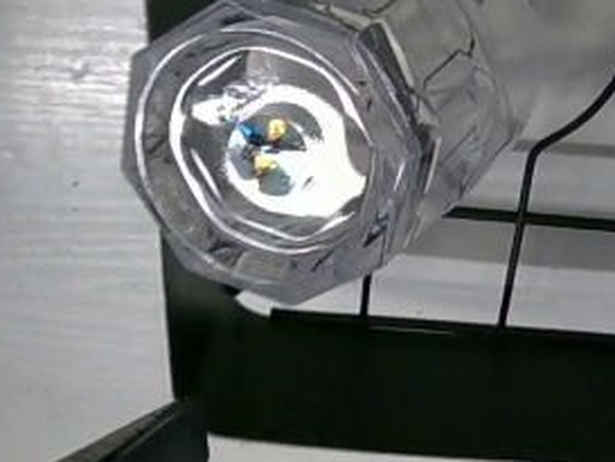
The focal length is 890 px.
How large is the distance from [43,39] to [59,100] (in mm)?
15

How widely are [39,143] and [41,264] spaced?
3.7cm

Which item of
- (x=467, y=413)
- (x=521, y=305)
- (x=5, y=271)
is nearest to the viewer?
(x=467, y=413)

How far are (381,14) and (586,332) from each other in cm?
12.4

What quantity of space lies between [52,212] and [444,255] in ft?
0.353

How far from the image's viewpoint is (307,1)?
0.451ft

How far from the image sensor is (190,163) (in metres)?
0.144

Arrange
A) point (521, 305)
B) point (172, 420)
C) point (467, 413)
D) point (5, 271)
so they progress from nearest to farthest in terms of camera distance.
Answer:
point (172, 420) < point (467, 413) < point (521, 305) < point (5, 271)

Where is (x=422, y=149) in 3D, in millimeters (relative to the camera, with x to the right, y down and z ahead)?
(17, -12, 134)

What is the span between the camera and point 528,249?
23.2 cm

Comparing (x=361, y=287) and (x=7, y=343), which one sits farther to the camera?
(x=7, y=343)

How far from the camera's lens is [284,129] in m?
0.136

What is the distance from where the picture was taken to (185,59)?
13.9 cm

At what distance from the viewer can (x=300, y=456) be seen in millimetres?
285

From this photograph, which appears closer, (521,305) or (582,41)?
(582,41)

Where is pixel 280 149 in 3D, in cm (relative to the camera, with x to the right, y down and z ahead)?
(-0.4, -1.2, 13.8)

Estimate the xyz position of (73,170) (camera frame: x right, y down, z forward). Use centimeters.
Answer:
(-6.1, -1.5, 25.1)

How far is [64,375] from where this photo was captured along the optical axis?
28.3 cm

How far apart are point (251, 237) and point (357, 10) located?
0.039m

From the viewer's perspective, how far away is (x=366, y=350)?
21.7cm

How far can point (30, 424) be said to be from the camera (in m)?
0.295

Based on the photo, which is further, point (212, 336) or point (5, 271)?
point (5, 271)
